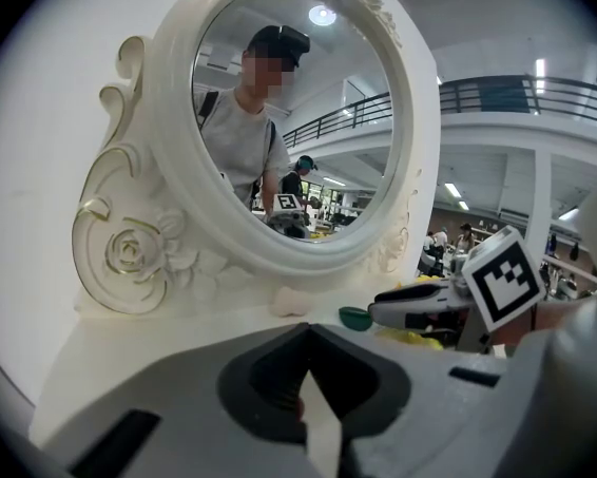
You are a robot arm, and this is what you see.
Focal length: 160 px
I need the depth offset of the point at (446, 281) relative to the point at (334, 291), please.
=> -14.8 cm
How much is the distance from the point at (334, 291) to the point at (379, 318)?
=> 12.7 cm
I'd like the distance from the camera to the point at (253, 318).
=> 20.2 cm
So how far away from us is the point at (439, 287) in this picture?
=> 15.5 cm
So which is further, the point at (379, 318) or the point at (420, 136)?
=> The point at (420, 136)
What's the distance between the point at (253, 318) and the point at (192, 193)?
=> 17.0 cm
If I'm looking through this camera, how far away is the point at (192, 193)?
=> 13.9 cm
